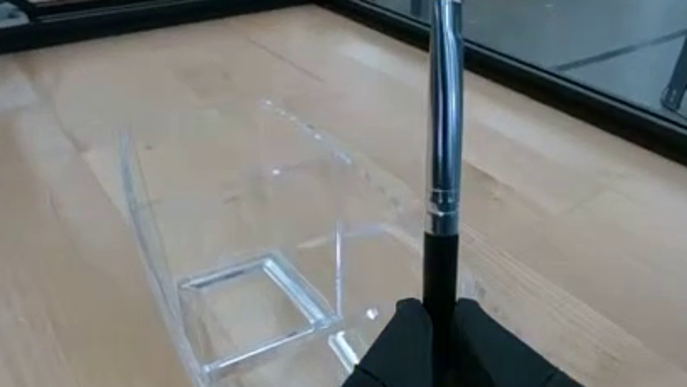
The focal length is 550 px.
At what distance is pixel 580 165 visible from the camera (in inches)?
13.10

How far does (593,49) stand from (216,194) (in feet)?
10.561

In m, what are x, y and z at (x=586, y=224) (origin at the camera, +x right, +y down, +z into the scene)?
(0.130, 0.017, 0.282)

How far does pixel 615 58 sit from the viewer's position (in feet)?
9.602

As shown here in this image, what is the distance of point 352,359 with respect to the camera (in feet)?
0.686

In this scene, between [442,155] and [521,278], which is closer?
[442,155]

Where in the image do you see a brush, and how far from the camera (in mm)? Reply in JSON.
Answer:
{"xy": [443, 110], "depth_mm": 98}

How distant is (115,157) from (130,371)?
17.1 centimetres

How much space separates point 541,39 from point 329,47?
300.1cm

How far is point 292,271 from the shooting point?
0.253m

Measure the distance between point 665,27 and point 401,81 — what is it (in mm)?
3695

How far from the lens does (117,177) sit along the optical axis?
32.1cm

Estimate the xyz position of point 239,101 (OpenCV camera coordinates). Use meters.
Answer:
(-0.074, -0.066, 0.407)

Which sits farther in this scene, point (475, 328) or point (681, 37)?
point (681, 37)

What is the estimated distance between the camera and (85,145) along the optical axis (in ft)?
1.155

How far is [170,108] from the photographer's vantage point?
15.65 inches

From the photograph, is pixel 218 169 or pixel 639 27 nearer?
pixel 218 169

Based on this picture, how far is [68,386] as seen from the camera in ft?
0.659
